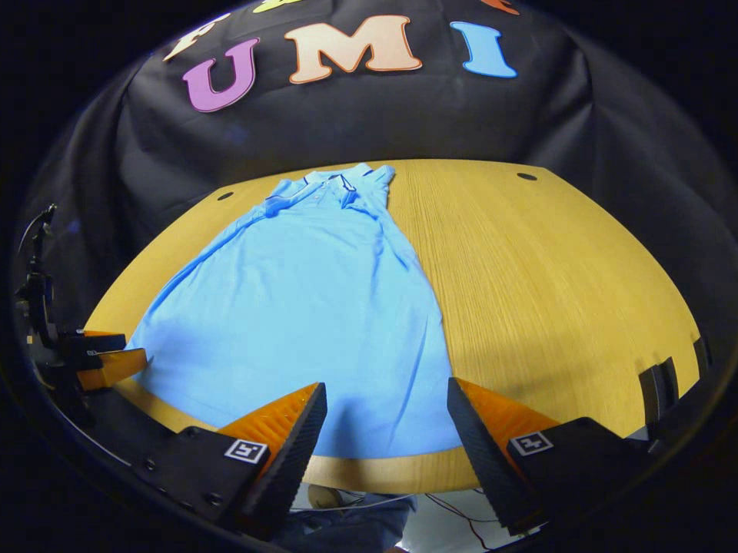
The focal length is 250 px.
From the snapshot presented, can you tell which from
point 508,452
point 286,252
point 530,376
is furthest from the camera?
point 286,252

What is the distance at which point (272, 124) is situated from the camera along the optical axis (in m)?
0.550

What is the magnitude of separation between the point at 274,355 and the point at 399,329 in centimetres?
11.8

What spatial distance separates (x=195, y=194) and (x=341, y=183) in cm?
60.3

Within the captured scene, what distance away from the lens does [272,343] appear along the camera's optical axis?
0.706 ft

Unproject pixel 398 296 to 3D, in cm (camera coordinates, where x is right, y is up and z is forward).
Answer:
(2.9, -2.3, 24.0)

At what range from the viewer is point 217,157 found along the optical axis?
0.586m

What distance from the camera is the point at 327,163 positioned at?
2.201 feet

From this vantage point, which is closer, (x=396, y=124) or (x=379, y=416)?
(x=379, y=416)

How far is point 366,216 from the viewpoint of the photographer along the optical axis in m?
0.376

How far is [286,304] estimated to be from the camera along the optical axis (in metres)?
0.254

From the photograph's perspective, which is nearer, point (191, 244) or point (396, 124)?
point (191, 244)

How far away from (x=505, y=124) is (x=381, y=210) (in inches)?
21.82

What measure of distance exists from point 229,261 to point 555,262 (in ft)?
1.512

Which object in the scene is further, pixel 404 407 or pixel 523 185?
pixel 523 185

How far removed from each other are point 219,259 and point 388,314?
29.8cm

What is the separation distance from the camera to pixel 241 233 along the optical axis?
40.0 centimetres

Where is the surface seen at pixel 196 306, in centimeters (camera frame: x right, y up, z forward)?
(-23.4, -4.4, 26.8)

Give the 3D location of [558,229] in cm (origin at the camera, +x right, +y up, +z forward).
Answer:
(30.1, 8.9, 29.9)

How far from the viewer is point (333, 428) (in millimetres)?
149

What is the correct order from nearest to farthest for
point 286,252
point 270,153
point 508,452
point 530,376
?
point 508,452 < point 530,376 < point 286,252 < point 270,153

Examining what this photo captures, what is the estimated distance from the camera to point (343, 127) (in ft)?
1.871

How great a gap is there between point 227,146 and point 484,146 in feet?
2.590
